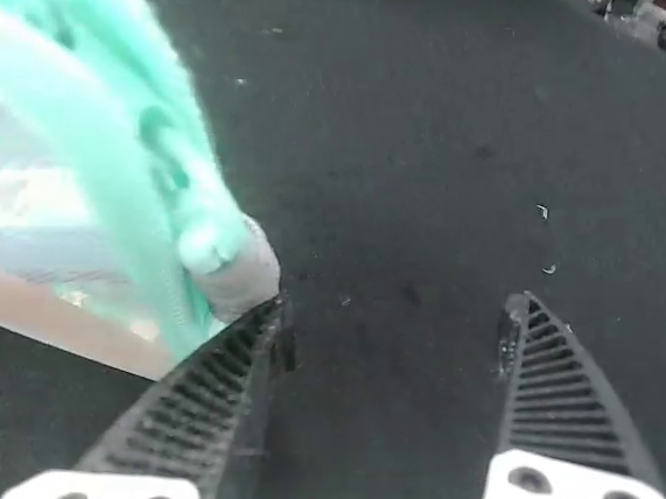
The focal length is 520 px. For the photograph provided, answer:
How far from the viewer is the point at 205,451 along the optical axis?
9.0 cm

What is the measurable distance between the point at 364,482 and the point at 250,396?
14.2 centimetres

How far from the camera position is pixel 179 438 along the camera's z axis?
0.303 feet

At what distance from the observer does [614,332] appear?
26.8 cm

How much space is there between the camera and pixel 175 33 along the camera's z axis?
30.0cm

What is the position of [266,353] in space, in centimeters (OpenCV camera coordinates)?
(-1.5, 2.3, 11.9)

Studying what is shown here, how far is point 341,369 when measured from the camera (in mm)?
241

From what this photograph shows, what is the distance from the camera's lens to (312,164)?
28.1 cm

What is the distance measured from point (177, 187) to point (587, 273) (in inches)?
9.46

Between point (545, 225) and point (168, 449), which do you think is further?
point (545, 225)

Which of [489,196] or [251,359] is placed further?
[489,196]

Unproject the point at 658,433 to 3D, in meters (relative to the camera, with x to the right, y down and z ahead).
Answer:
(0.159, 0.090, 0.251)

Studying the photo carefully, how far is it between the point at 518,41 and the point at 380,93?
0.352 ft

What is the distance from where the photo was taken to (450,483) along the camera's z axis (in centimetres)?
23.0

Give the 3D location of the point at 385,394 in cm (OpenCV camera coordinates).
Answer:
(2.4, 6.6, 24.0)

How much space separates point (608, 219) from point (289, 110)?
19.1 centimetres

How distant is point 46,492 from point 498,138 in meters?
0.285

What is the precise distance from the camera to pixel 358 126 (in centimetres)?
29.4

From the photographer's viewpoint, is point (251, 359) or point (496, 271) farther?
point (496, 271)

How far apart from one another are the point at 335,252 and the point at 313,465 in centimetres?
9.9

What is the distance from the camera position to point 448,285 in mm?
265
